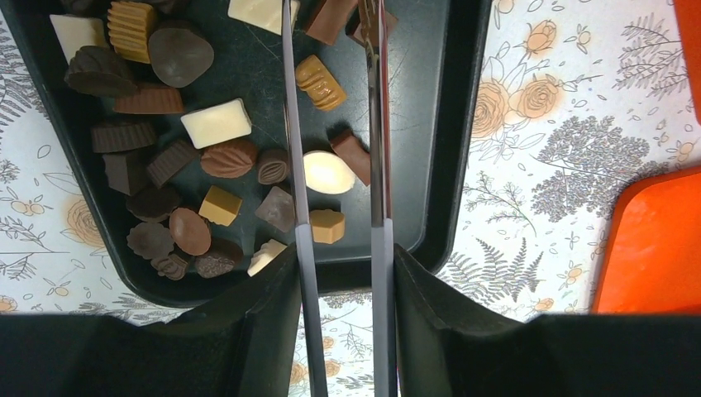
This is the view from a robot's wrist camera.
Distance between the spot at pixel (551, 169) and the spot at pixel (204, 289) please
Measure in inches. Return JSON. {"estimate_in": 11.1}
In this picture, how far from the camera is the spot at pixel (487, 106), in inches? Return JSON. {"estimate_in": 9.4}
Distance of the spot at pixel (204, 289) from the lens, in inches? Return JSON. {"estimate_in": 10.7}
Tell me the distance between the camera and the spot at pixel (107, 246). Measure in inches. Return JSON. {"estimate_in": 9.1}
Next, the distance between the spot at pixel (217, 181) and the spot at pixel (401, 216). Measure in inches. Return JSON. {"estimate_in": 5.4}
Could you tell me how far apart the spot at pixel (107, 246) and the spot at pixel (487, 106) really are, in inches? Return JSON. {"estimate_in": 10.6}
